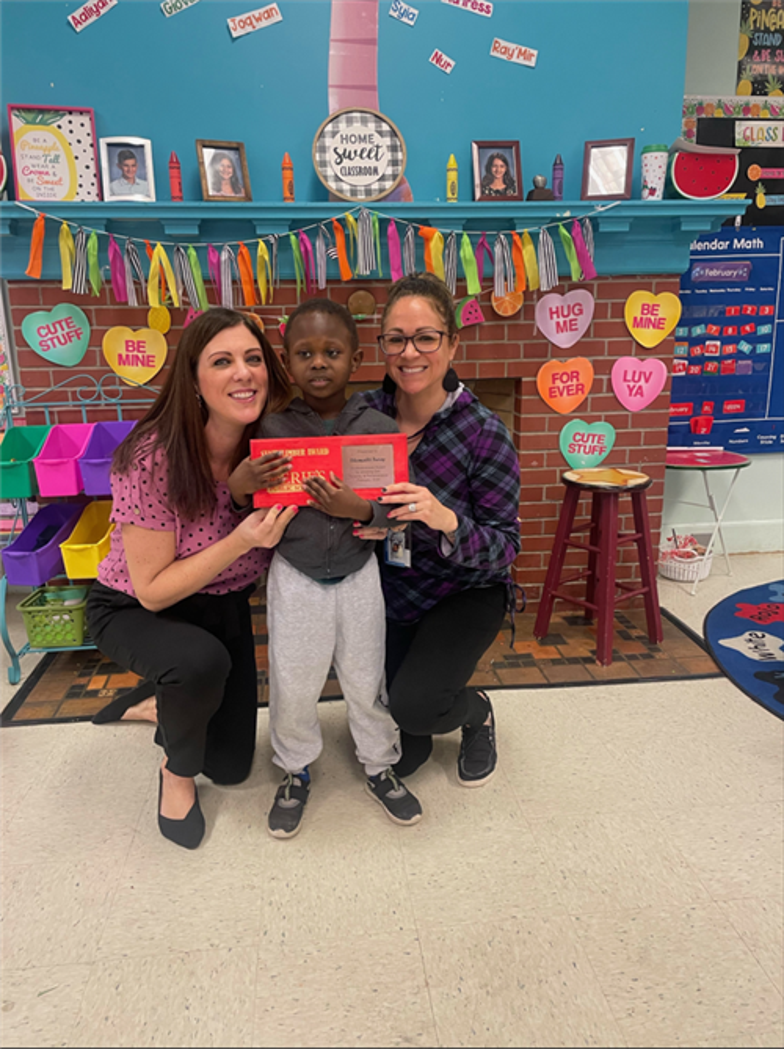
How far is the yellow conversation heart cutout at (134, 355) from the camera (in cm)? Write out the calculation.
Edges: (102, 350), (168, 350)
Physical size ≈ 25.6 cm
Apparent size = 168 - 102 = 66 px
Focal length ≈ 690 px
Distance = focal length * physical size / apparent size = 690 * 25.6 / 66 = 267.6 cm
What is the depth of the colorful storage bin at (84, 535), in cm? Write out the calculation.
Edges: (107, 500), (70, 578)
Physical size ≈ 30.4 cm
Apparent size = sqrt((107 - 70)^2 + (578 - 500)^2) = 86 px
Distance = focal length * physical size / apparent size = 690 * 30.4 / 86 = 243.9 cm
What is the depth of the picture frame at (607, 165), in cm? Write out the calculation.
Edges: (607, 140), (607, 200)
Physical size ≈ 23.5 cm
Apparent size = 200 - 140 = 60 px
Distance = focal length * physical size / apparent size = 690 * 23.5 / 60 = 270.2 cm
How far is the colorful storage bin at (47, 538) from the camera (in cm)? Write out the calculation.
Edges: (85, 502), (8, 583)
Physical size ≈ 40.1 cm
Apparent size = sqrt((85 - 8)^2 + (583 - 502)^2) = 112 px
Distance = focal length * physical size / apparent size = 690 * 40.1 / 112 = 247.0 cm
